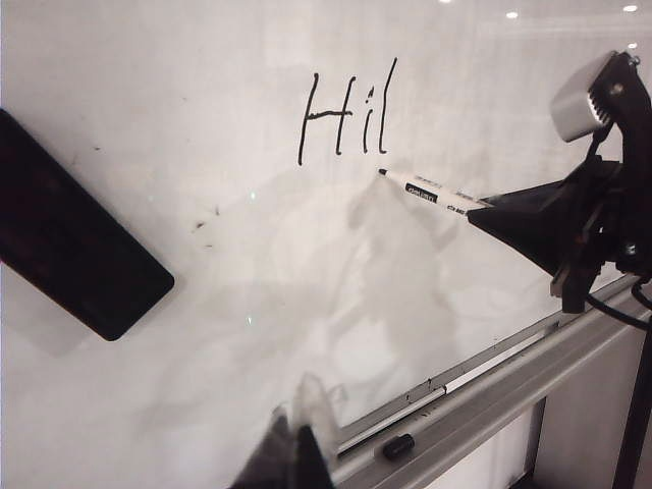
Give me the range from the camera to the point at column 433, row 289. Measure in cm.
approx. 48.3 cm
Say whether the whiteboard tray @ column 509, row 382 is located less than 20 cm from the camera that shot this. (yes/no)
no
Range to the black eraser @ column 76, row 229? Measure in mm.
approx. 230 mm
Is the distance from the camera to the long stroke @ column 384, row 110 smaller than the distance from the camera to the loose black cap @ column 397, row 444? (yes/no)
yes
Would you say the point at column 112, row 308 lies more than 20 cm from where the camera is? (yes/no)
yes
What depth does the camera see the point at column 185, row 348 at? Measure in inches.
approx. 12.2 in
